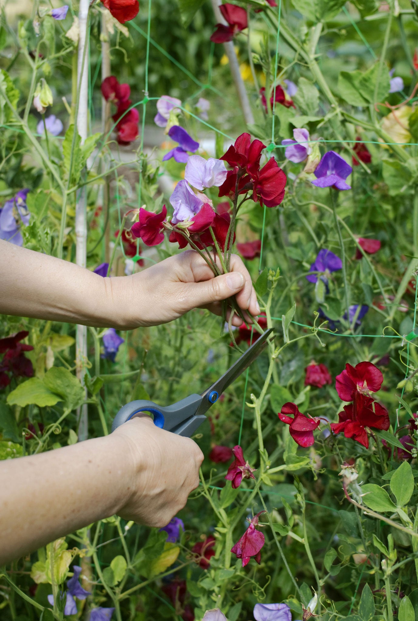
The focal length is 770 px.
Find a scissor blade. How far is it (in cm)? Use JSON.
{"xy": [234, 370], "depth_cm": 74.9}
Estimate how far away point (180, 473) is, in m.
0.666
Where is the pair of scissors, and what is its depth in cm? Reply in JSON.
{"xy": [191, 404], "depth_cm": 72.3}
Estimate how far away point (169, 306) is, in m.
0.753
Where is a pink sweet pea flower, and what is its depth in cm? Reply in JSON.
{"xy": [358, 380], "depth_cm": 70.3}
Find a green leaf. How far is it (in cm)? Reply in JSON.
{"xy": [33, 394], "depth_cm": 84.9}
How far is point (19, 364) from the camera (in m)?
0.896
